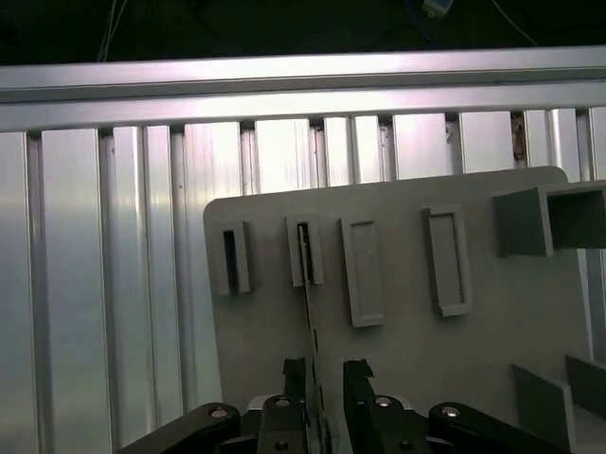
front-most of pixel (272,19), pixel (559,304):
pixel (559,304)
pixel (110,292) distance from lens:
8.2 inches
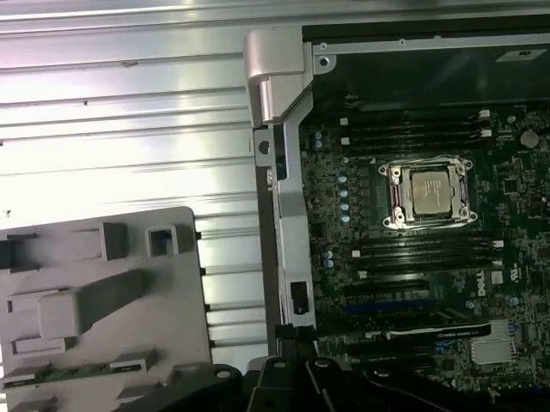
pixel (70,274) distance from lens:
14.1 inches
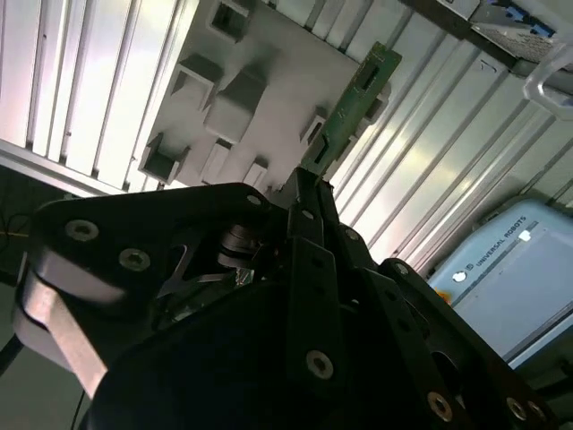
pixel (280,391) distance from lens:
2.5 inches
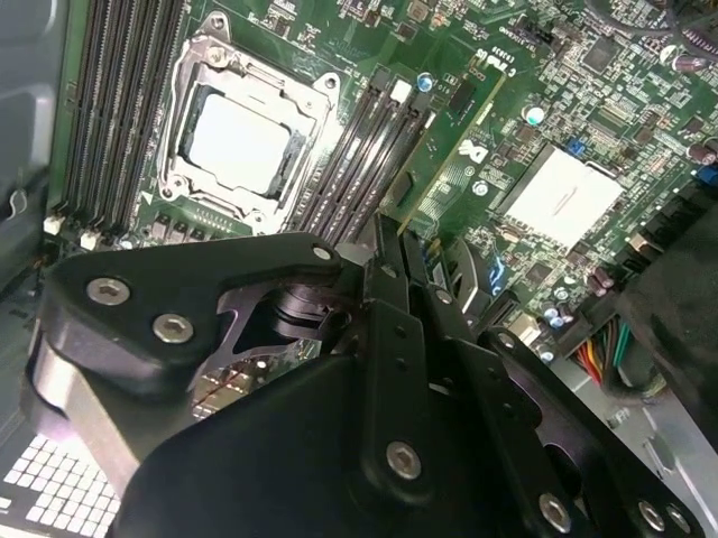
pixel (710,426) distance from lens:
6.8 inches
